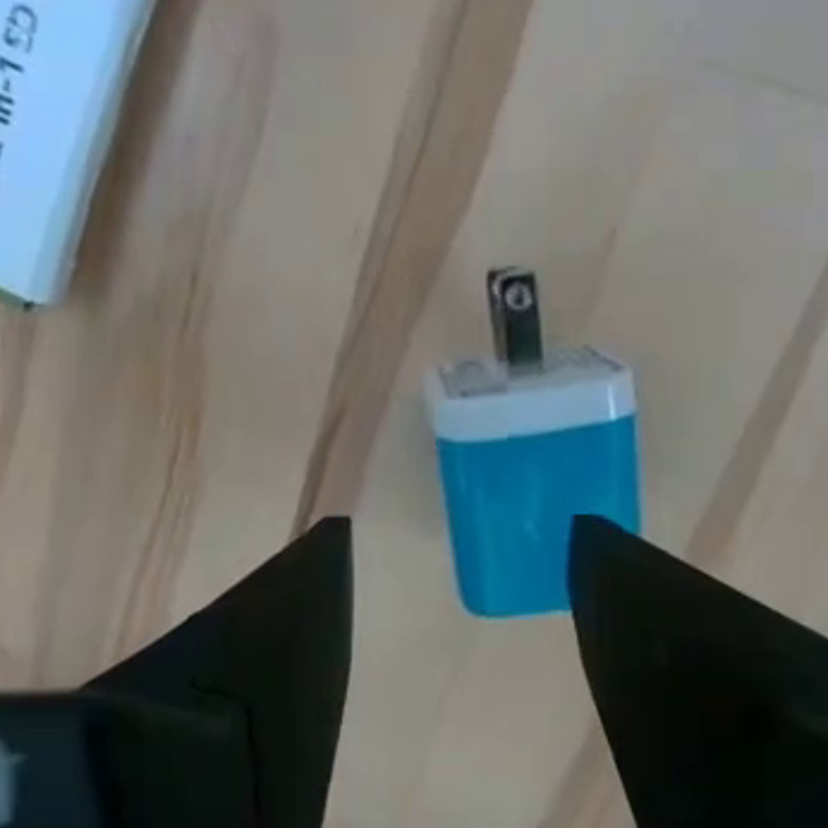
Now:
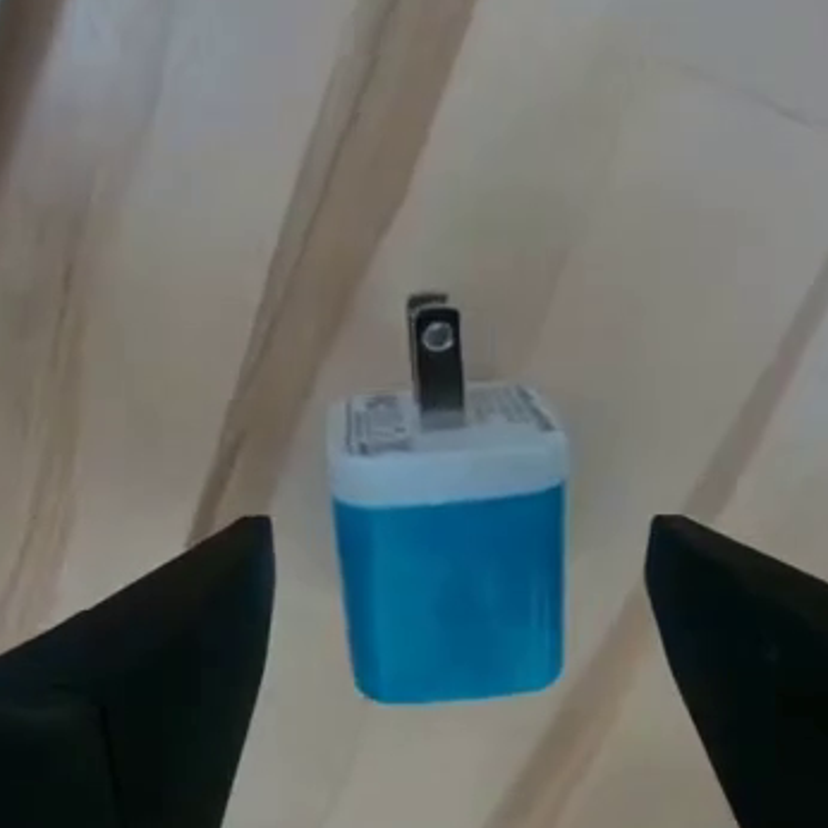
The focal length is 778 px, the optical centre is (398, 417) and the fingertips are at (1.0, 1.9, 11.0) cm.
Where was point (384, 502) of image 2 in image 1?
[480, 436]
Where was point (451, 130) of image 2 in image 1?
[512, 138]
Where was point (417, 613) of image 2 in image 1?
[512, 532]
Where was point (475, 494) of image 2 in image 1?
[557, 425]
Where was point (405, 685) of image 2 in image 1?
[505, 600]
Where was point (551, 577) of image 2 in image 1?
[627, 496]
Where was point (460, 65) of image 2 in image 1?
[516, 84]
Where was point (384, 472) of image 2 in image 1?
[479, 411]
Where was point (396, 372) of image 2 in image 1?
[478, 339]
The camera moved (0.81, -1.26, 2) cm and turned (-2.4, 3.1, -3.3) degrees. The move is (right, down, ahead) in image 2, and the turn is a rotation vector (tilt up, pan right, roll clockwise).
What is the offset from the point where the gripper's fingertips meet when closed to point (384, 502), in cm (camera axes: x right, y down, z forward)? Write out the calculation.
Match in image 1: (480, 436)
Lens distortion: small
Without the rotation = (480, 436) rotated by (2.4, -3.1, 3.3) degrees = (437, 407)
Shift in y = 407 - 502 = -95 px
Pixels from centre = 407 - 417 = -10 px
Depth = (focal length × move down - pixels from centre × move ahead) / shift = (778 × (-1.26) - (-10) × 2) / (-95) = (-980.28 - (-20)) / (-95) = -960.28 / (-95) = 10.1 cm
Right of the camera = (x - centre x) × depth / focal length = (384 - 398) × 10.1 / 778 = -0.2 cm
Down from the camera = (y - centre y) × depth / focal length = (502 - 417) × 10.1 / 778 = 1.1 cm
From the fingertips = (right, down, depth) - fingertips = (-0.2, 1.1, 10.1) - (1.0, 1.9, 11.0) = (-1.2, -0.8, -0.9) cm
Between the fingers? maybe
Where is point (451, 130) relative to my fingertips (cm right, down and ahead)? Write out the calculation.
Match in image 1: (512, 138)
Lens distortion: small
Without the rotation = (512, 138) rotated by (2.4, -3.1, 3.3) degrees = (488, 109)
Shift in x = 488 - 451 = 37 px
Pixels from centre = 488 - 398 = 90 px
Depth = (focal length × move right - pixels from centre × move ahead) / shift = (778 × 0.81 - 90 × 2) / 37 = (630.18 - 180) / 37 = 450.18 / 37 = 12.2 cm
Right of the camera = (x - centre x) × depth / focal length = (451 - 398) × 12.2 / 778 = 0.8 cm
Down from the camera = (y - centre y) × depth / focal length = (130 - 417) × 12.2 / 778 = -4.5 cm
From the fingertips = (right, down, depth) - fingertips = (0.8, -4.5, 12.2) - (1.0, 1.9, 11.0) = (-0.2, -6.4, 1.2) cm
Between the fingers? no
